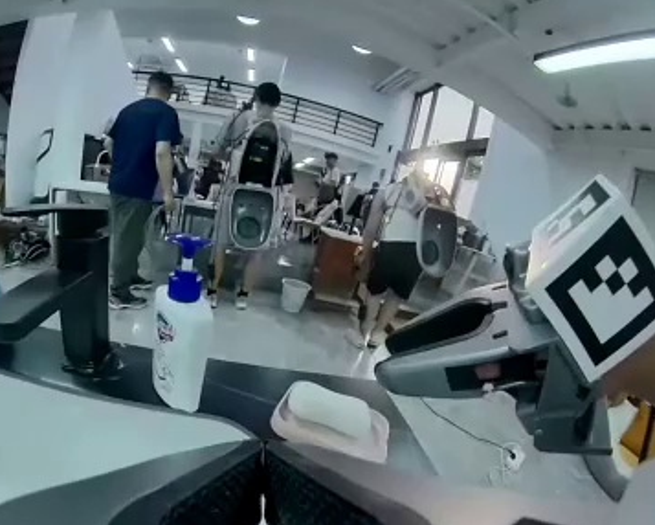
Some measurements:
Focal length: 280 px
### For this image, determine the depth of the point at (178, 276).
approx. 0.21 m

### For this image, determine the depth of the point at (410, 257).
approx. 2.01 m

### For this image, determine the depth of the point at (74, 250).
approx. 0.19 m

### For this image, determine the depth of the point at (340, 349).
approx. 2.06 m

